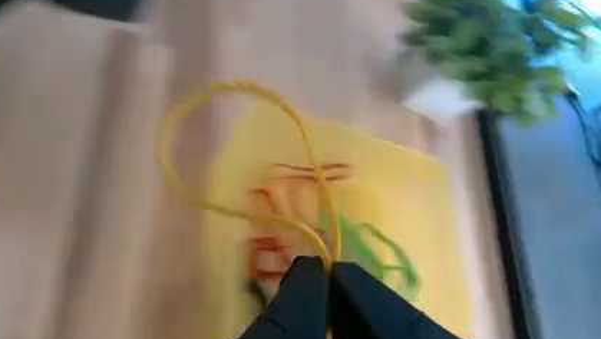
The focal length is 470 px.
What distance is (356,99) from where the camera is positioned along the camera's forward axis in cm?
44.8

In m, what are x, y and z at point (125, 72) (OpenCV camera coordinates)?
(-0.121, -0.067, 0.321)

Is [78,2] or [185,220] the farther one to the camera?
[185,220]

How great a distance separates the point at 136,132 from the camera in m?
0.31

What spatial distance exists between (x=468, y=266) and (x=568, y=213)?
89.34 inches

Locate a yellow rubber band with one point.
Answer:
[237,150]

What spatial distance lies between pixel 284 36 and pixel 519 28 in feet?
0.64

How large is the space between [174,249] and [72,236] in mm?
61

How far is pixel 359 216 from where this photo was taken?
1.279 feet

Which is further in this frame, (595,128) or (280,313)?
(595,128)

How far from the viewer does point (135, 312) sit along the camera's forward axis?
0.26 m

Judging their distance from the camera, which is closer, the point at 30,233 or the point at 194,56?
the point at 30,233

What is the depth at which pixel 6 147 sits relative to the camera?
0.26 m

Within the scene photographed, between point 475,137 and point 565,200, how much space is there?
86.62 inches

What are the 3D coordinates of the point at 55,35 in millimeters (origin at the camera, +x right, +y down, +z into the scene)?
(-161, -88, 303)

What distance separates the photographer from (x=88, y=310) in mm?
249

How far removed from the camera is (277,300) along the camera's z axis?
0.08 meters

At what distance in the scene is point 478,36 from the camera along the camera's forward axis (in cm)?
39.0
